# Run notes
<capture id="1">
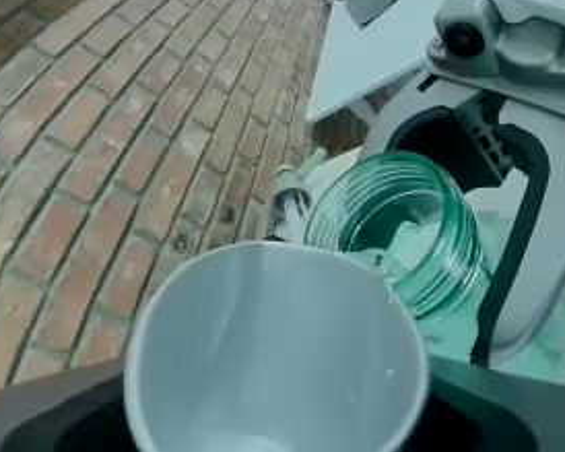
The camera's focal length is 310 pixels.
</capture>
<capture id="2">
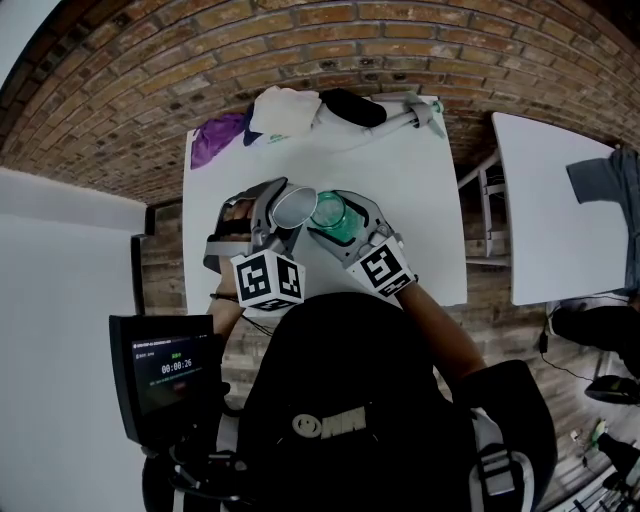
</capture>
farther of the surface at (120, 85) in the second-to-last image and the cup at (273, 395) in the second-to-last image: the surface at (120, 85) in the second-to-last image
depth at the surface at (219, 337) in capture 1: 4.1in
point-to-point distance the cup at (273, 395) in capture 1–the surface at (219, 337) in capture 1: 1.1in
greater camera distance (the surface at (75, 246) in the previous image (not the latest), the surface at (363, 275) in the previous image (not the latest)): the surface at (75, 246) in the previous image (not the latest)
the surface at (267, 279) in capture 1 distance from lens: 4.4in
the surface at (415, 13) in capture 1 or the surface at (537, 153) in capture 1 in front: the surface at (537, 153) in capture 1
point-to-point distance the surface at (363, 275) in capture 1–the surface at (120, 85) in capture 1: 19.8in
